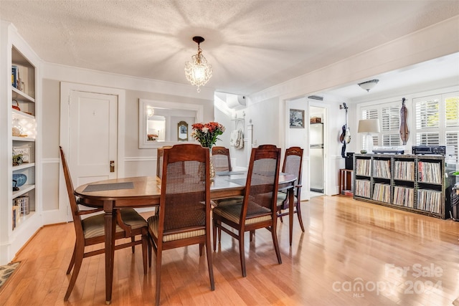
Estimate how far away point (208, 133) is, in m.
2.387
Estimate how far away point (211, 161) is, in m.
2.539
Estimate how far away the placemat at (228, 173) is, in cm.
302.3
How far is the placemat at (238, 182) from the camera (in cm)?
235.4
